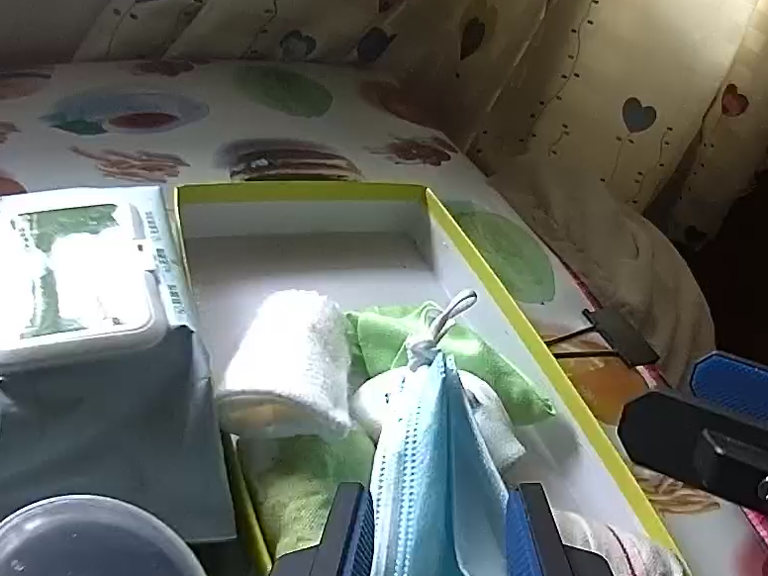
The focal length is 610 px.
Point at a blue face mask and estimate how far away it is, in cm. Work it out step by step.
Location: (439, 499)
Opposite edges: (372, 468), (491, 460)
Size in pixels = sqrt((491 - 372)^2 + (468 - 460)^2) = 119 px
Actual size ≈ 3.5 cm
Depth = focal length * actual size / size in pixels = 610 * 3.5 / 119 = 17.9 cm
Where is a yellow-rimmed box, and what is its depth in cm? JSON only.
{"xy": [363, 244], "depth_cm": 35.3}
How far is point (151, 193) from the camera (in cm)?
24.8
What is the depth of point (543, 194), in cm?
71.5
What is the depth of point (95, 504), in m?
0.140
